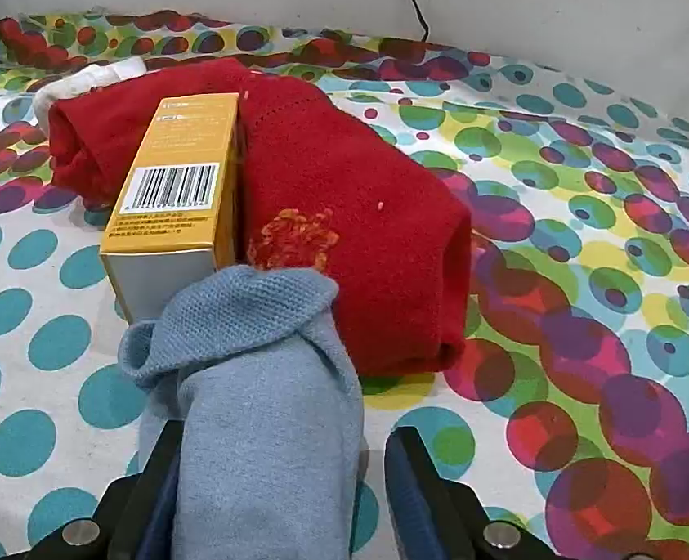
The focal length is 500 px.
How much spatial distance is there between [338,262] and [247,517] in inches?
2.53

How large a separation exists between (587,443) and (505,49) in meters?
0.28

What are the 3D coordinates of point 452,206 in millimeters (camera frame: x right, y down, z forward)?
(29, -20, 132)

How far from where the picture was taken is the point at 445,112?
0.26m

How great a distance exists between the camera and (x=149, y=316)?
0.426ft

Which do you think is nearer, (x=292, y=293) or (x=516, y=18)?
(x=292, y=293)

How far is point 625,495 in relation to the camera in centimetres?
12.1

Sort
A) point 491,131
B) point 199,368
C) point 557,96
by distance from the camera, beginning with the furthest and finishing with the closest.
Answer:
point 557,96 → point 491,131 → point 199,368

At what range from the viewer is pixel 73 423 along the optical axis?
134 mm

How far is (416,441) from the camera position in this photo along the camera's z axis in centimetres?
10.4

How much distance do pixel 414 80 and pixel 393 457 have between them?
0.25 meters

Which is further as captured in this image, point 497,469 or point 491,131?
point 491,131

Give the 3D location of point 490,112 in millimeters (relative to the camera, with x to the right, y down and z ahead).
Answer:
(84, -95, 267)

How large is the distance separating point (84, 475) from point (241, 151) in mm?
111

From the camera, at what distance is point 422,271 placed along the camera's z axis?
125 mm

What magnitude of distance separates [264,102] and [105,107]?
0.220ft

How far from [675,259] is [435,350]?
14.2 cm

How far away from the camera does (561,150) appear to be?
24.7 centimetres

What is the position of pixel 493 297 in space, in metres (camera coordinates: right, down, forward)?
(0.053, 0.006, 0.174)

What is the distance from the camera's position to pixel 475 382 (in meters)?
0.15

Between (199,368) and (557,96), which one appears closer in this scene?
(199,368)

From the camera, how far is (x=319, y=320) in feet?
0.36

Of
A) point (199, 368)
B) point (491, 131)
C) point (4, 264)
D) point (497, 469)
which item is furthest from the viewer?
point (491, 131)
